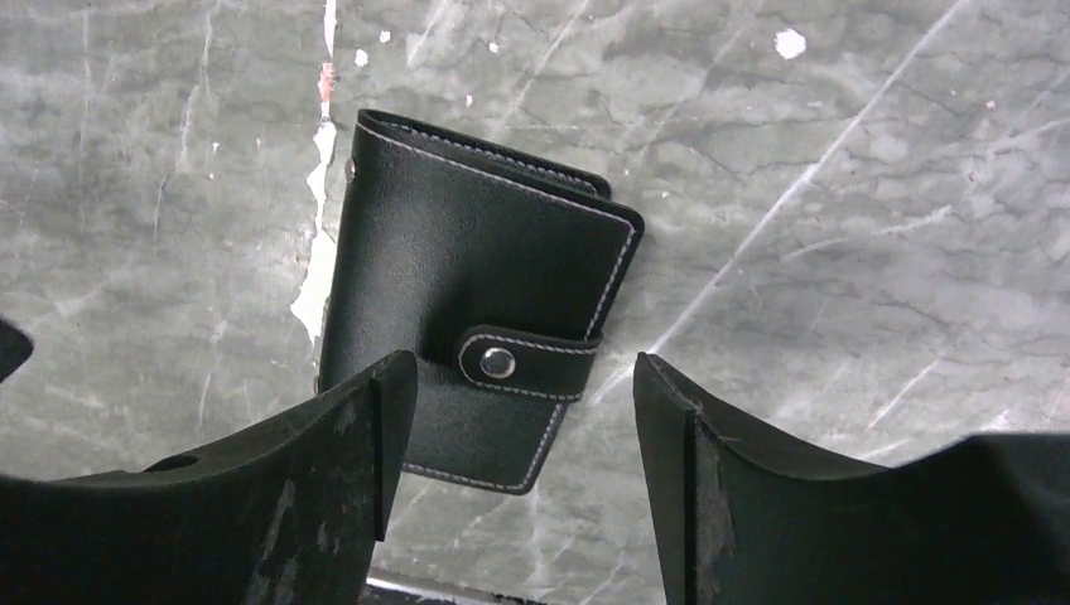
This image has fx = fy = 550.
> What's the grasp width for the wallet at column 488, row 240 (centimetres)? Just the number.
7.8
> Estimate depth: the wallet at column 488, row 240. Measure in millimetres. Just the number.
147
